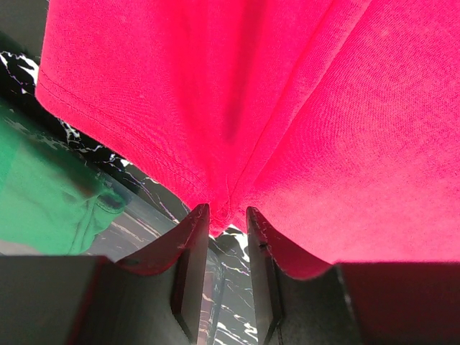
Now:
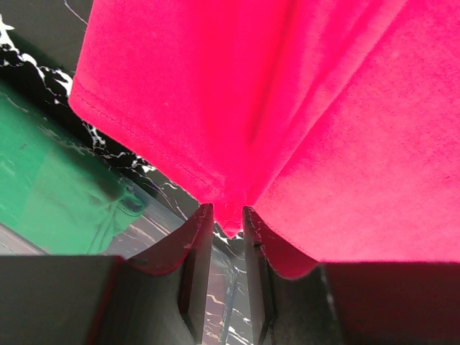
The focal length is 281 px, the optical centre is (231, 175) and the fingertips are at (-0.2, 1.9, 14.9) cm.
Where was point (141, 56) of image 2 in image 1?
[110, 43]
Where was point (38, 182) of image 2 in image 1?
[9, 179]
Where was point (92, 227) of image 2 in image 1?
[70, 226]
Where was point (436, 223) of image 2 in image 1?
[430, 214]
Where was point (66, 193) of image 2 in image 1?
[40, 190]
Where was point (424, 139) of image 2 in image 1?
[417, 125]
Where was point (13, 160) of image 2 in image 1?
out of view
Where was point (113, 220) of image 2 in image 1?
[93, 218]
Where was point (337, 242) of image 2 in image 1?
[328, 237]
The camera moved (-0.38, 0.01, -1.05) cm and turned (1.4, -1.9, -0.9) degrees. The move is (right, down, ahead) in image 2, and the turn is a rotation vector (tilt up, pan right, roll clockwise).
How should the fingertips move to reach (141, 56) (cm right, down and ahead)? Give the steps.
Match in image 1: (110, 43)
Lens distortion: small
Without the rotation = (110, 43) rotated by (-1.4, 1.9, 0.9) degrees = (124, 51)
Disparity in x = 124 - 141 = -17 px
Pixels from centre = 124 - 231 = -107 px
Depth = (focal length * move right - pixels from centre * move ahead) / disparity = (281 * (-0.38) - (-107) * (-1.05)) / (-17) = (-106.78 - 112.35) / (-17) = -219.13 / (-17) = 12.9 cm
Right of the camera = (x - centre x) * depth / focal length = (141 - 231) * 12.9 / 281 = -4.1 cm
Down from the camera = (y - centre y) * depth / focal length = (56 - 175) * 12.9 / 281 = -5.5 cm
Offset = (right, down, depth) - fingertips = (-4.1, -5.5, 12.9) - (-0.2, 1.9, 14.9) = (-3.9, -7.4, -2.0) cm
Would the fingertips close on that exact spot? no
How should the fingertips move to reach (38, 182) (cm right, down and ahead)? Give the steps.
Match in image 1: (9, 179)
Lens distortion: small, but there's too little parallax to triangulate reliably
Estimated depth: about 21.3 cm
Right of the camera: about -14.8 cm
Down from the camera: about 0.5 cm
Offset = (right, down, depth) - fingertips = (-14.8, 0.5, 21.3) - (-0.2, 1.9, 14.9) = (-14.6, -1.4, 6.4) cm
Would the fingertips close on that exact spot? no
